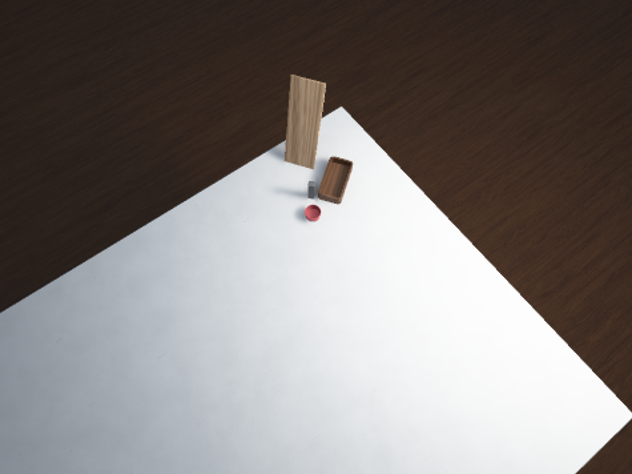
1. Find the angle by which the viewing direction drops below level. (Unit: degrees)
66
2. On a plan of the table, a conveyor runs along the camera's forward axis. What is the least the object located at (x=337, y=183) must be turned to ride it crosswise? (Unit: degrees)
73
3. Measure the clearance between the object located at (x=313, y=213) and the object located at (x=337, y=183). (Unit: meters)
0.028
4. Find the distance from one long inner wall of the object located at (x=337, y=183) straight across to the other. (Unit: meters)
0.051
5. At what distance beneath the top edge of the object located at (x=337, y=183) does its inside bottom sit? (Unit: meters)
0.020
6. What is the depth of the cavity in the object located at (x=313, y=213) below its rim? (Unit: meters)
0.017
